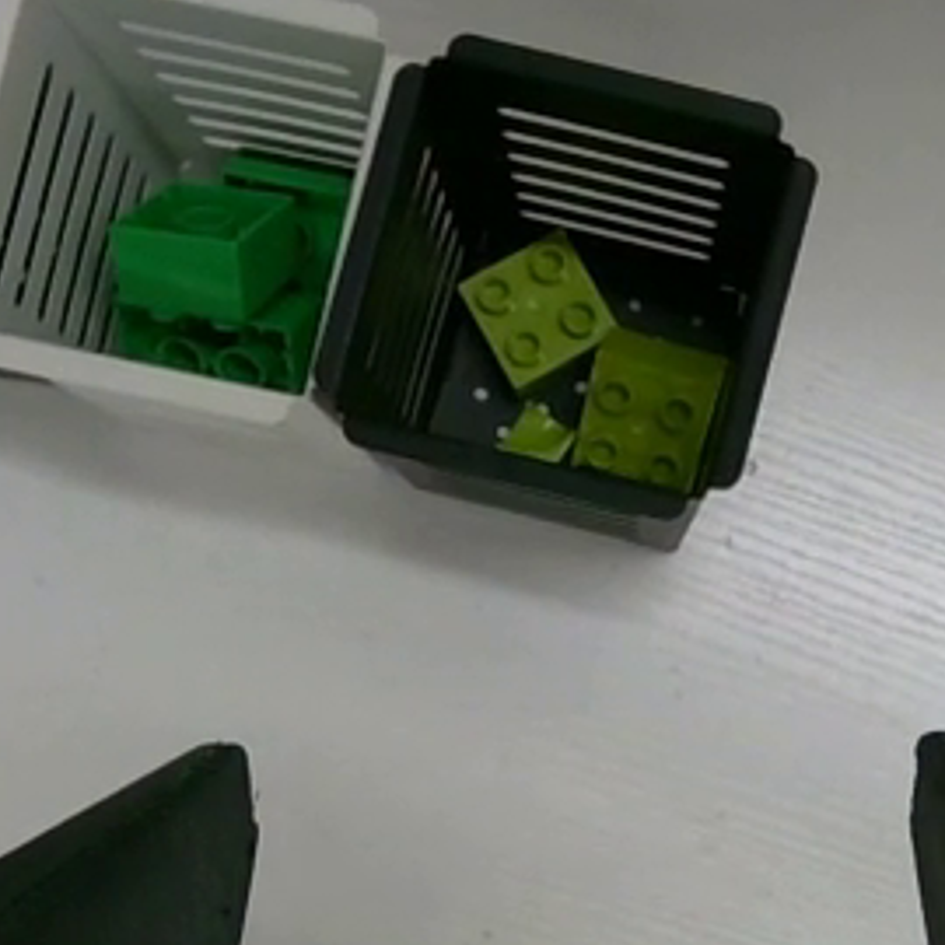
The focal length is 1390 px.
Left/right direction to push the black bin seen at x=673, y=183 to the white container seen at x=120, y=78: left.
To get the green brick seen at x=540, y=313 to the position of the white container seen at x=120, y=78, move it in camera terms 10 cm left, 5 cm up and 3 cm back.
